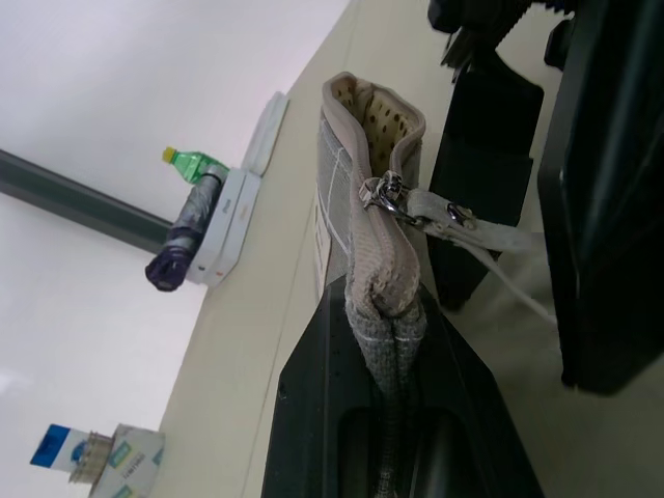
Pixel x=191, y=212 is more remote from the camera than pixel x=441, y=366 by 21.4 inches.
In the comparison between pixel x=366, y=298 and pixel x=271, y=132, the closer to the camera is pixel x=366, y=298.
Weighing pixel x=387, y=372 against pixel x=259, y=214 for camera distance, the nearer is pixel x=387, y=372.
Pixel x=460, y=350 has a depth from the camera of 2.6 inches.
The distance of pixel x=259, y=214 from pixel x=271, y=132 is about 7.8 inches.
